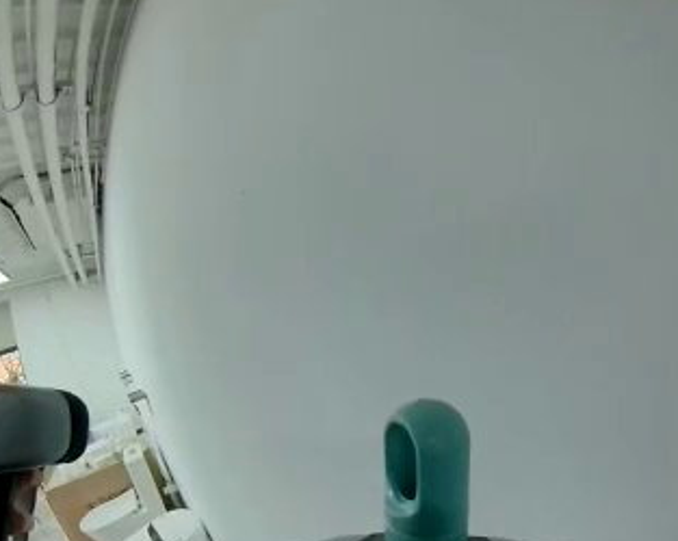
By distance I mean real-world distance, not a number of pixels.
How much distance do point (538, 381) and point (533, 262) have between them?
47 millimetres

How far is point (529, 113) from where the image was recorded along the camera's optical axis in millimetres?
110

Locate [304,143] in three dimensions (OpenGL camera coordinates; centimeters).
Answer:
(-2.4, 8.2, -22.3)

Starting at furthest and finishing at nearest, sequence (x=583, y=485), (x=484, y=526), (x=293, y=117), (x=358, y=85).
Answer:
(x=293, y=117) > (x=358, y=85) > (x=484, y=526) > (x=583, y=485)

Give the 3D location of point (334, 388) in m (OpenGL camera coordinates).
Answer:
(-0.005, -0.076, -0.209)

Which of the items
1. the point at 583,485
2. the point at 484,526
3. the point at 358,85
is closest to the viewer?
the point at 583,485

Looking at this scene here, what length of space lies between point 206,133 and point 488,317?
0.37m

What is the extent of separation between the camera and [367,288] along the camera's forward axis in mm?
179

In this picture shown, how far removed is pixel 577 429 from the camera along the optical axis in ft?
0.29

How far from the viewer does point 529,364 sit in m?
0.11

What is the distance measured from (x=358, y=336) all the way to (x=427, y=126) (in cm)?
11.4

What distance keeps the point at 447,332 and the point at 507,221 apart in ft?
0.18

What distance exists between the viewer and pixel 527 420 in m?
0.11

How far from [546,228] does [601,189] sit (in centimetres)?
2.3

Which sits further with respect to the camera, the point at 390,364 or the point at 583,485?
the point at 390,364

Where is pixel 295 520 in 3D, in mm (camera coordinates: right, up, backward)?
(-64, -267, -302)

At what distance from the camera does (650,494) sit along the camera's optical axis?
6.3 centimetres

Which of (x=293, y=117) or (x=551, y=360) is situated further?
(x=293, y=117)

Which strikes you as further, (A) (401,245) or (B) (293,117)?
(B) (293,117)

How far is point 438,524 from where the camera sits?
0.227 feet

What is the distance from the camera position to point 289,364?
255 millimetres

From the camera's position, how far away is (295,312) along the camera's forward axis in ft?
0.78

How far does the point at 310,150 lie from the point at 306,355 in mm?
136
